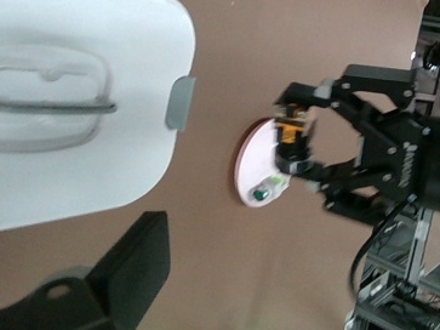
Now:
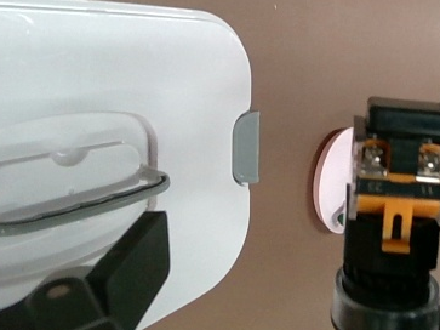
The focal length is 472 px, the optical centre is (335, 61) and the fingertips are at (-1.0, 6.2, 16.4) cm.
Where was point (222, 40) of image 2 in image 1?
[177, 19]
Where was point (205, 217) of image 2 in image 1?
[137, 143]
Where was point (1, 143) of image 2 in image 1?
[7, 55]
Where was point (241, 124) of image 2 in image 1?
[179, 84]
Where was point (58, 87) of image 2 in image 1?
[52, 26]
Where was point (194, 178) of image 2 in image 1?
[135, 113]
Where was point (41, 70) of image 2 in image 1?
[42, 12]
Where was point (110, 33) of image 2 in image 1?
out of view
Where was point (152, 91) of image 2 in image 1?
[116, 44]
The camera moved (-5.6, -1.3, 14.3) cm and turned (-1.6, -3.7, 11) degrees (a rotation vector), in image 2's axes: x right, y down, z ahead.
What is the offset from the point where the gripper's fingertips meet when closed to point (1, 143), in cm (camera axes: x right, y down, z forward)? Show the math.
In image 1: (7, 55)
Lens distortion: small
Corrected for the turn = (7, 55) rotated by (1.6, 3.7, -11) degrees = (54, 100)
Disparity in x = 54 - 1 = 53 px
Pixels from centre = 54 - 335 = -281 px
Depth = (focal length × move right - pixels from centre × move ahead) / disparity = (472 × (-5.6) - (-281) × 14.3) / 53 = (-2643.2 - (-4018.3)) / 53 = 1375.1 / 53 = 25.9 cm
Right of the camera ≈ -18.6 cm
Down from the camera ≈ 4.6 cm
From the fingertips = (right, down, depth) - fingertips = (-18.6, 4.6, 25.9) - (-1.0, 6.2, 16.4) = (-17.6, -1.6, 9.5) cm
Is that point where the fingertips would close? no
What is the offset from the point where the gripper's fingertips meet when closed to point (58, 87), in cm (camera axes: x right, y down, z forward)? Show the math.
In image 1: (52, 26)
Lens distortion: small
Corrected for the turn = (52, 26) rotated by (1.6, 3.7, -11) degrees = (89, 64)
Disparity in x = 89 - 58 = 31 px
Pixels from centre = 89 - 335 = -246 px
Depth = (focal length × move right - pixels from centre × move ahead) / disparity = (472 × (-5.6) - (-246) × 14.3) / 31 = (-2643.2 - (-3517.8)) / 31 = 874.6 / 31 = 28.2 cm
Right of the camera ≈ -16.8 cm
Down from the camera ≈ 1.6 cm
From the fingertips = (right, down, depth) - fingertips = (-16.8, 1.6, 28.2) - (-1.0, 6.2, 16.4) = (-15.8, -4.6, 11.8) cm
Is that point where the fingertips would close? no
